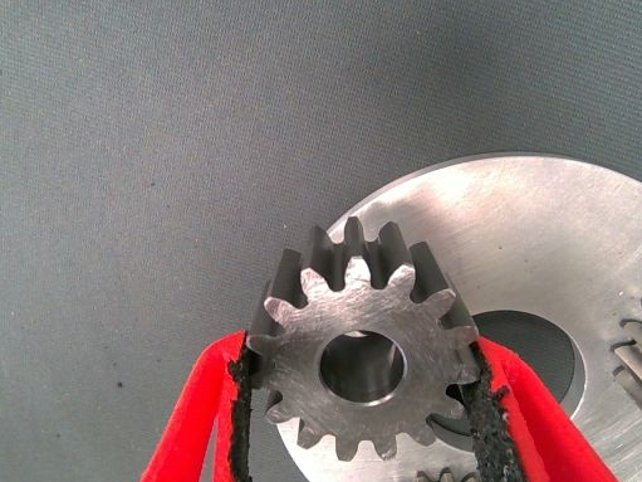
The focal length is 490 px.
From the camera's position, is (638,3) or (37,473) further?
(37,473)

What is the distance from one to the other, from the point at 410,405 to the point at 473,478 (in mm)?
85

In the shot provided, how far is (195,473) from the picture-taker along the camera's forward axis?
69 millimetres

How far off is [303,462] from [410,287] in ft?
0.331

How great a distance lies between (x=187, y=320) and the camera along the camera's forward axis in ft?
0.486

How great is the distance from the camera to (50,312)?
5.89 inches

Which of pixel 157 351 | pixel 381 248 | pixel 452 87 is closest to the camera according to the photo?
pixel 381 248

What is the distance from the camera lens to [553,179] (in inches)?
4.84

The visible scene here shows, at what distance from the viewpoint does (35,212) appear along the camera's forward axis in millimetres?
139

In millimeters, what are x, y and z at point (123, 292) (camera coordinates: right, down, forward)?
(-60, 16, 146)

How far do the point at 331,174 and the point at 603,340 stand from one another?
0.290 ft

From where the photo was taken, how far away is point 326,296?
0.083 metres

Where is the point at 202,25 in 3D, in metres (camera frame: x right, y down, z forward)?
(-0.030, -0.054, 0.120)

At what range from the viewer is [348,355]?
0.095 metres

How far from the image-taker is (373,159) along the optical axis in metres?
0.130

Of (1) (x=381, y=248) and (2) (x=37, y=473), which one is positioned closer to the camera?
(1) (x=381, y=248)

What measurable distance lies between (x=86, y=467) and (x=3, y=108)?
0.122 metres

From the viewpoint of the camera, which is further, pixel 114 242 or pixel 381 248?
pixel 114 242

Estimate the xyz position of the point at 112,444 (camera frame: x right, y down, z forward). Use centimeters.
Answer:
(-7.1, 7.0, 16.6)

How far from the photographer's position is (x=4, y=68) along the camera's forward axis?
0.412 feet

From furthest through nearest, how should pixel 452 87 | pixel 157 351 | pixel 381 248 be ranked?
1. pixel 157 351
2. pixel 452 87
3. pixel 381 248

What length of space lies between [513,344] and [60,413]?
14.8 cm
